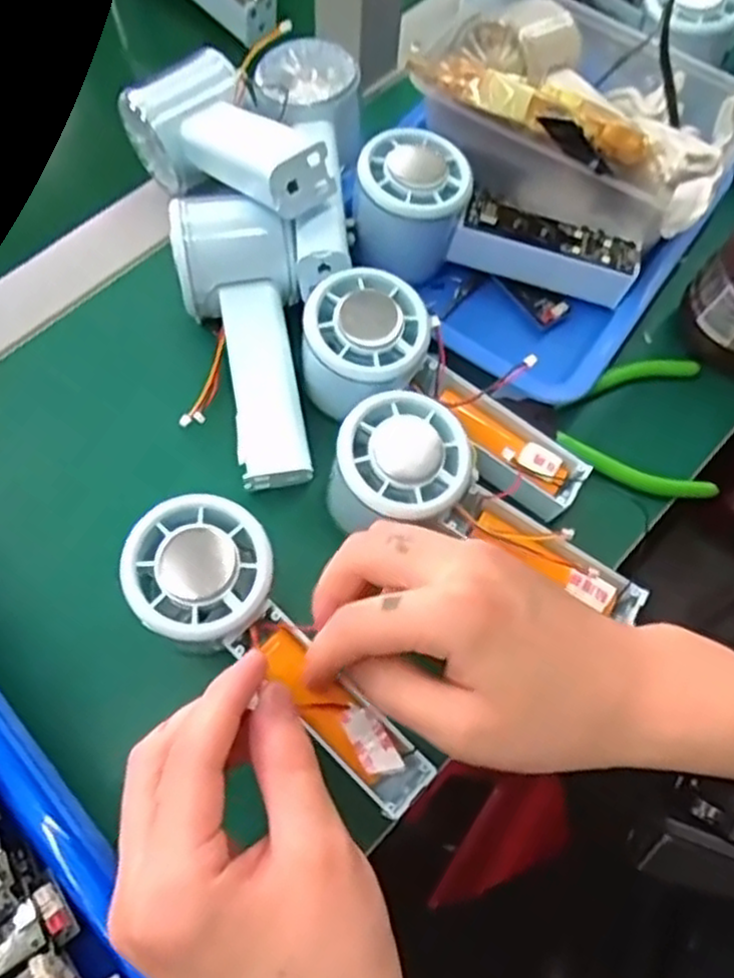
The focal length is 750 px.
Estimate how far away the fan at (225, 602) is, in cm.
30.2
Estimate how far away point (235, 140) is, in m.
0.36
